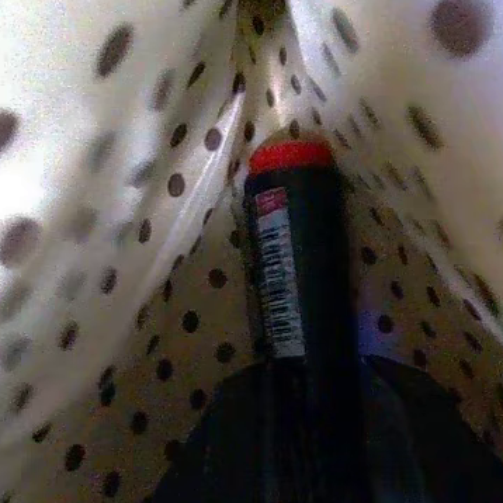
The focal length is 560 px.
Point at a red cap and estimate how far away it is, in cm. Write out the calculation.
Location: (285, 155)
Endpoints: (251, 159), (330, 151)
Size in pixels = sqrt((330 - 251)**2 + (159 - 151)**2) = 79 px
Actual size ~ 1.4 cm
Distance from the camera = focal length * actual size / size in pixels = 560 * 1.4 / 79 = 9.9 cm
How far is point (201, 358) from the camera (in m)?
0.110
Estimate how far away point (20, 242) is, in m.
0.061
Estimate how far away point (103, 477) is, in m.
0.094
